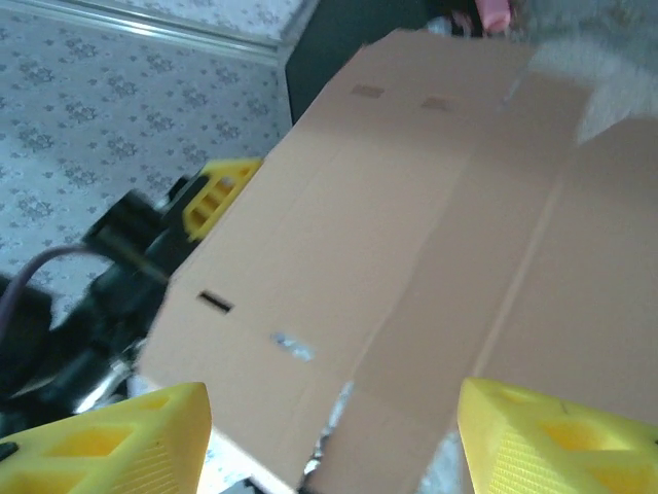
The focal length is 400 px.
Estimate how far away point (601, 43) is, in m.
0.266
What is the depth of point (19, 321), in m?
0.223
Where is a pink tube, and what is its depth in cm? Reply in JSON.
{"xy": [497, 18], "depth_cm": 32.2}
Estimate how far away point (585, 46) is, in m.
0.275
